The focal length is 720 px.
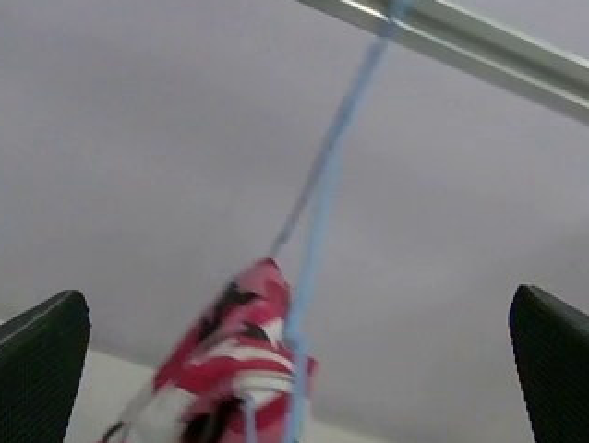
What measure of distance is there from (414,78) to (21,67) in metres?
0.38

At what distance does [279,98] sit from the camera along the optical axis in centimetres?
71.1

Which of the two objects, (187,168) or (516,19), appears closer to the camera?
(516,19)

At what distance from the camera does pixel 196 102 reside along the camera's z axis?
2.342 ft

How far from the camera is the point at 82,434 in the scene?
70.6 centimetres

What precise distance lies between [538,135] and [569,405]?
0.65 metres

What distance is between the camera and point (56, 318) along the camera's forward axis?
0.428 feet

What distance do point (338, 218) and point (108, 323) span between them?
0.29 metres

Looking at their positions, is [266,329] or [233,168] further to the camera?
[233,168]

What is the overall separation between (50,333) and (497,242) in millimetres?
702

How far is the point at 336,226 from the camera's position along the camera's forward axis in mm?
769

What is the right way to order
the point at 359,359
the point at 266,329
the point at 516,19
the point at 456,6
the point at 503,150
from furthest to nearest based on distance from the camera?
the point at 359,359
the point at 503,150
the point at 516,19
the point at 266,329
the point at 456,6

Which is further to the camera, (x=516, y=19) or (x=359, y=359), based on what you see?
(x=359, y=359)

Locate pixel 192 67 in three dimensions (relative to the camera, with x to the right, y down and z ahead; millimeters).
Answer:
(-98, -149, 699)

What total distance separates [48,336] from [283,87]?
0.60m

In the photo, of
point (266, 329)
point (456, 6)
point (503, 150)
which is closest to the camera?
point (456, 6)

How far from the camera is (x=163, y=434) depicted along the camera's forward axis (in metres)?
0.37

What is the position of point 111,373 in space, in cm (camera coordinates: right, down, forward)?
(-20.2, 16.8, 80.0)

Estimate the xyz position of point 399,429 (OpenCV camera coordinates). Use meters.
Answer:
(0.130, 0.255, 0.885)

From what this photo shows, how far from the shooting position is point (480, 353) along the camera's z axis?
84.0 centimetres

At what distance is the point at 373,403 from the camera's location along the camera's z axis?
86.9cm

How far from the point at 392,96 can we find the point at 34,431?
625 mm

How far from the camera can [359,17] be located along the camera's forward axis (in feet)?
1.26
